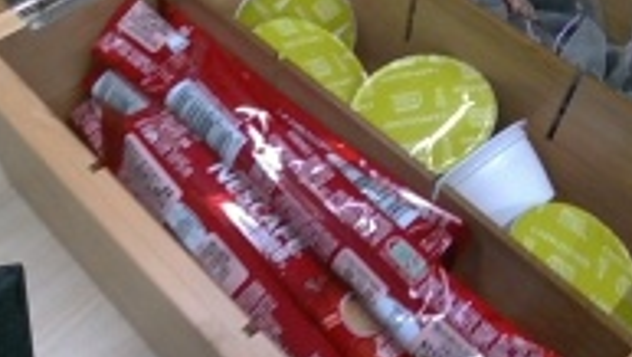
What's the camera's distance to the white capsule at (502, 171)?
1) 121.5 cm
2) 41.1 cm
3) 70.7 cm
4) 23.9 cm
4)

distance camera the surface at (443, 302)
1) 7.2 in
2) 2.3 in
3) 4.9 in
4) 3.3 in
1)

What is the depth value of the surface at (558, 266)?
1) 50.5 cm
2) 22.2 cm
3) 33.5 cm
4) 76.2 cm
2)

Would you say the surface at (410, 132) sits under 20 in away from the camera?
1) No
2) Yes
2)

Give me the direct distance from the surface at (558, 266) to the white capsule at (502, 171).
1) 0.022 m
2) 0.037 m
2)

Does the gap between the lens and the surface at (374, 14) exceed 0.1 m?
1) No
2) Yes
2)

